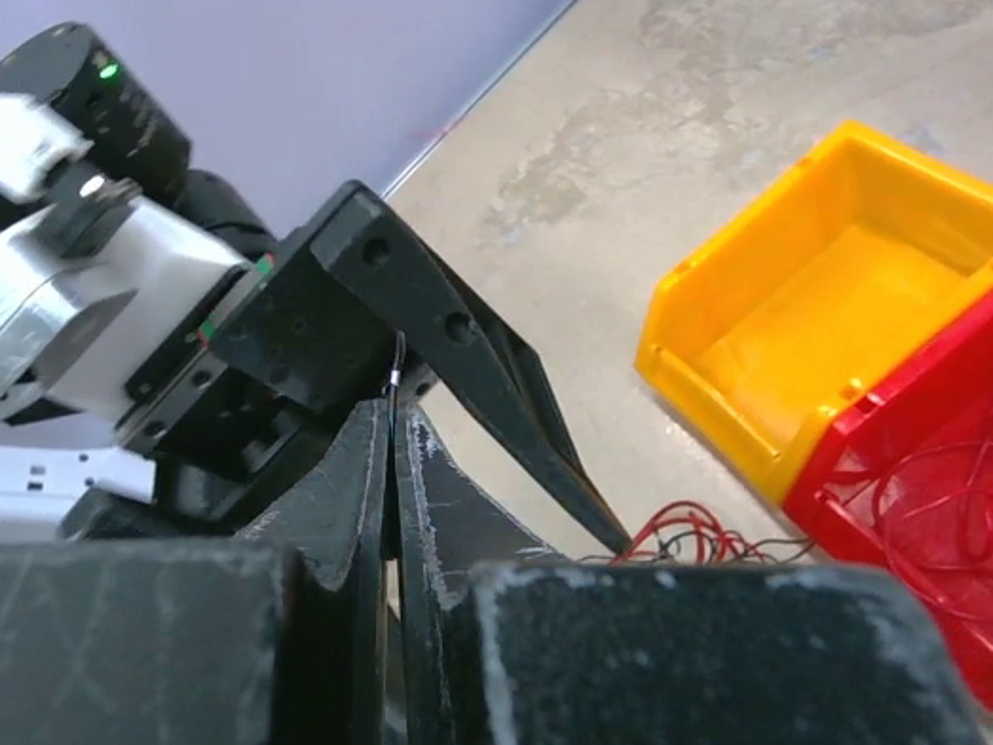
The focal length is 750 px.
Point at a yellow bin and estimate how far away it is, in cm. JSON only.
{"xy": [861, 255], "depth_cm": 45.0}
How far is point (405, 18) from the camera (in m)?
0.708
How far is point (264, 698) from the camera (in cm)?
3.2
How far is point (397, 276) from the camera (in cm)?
19.4
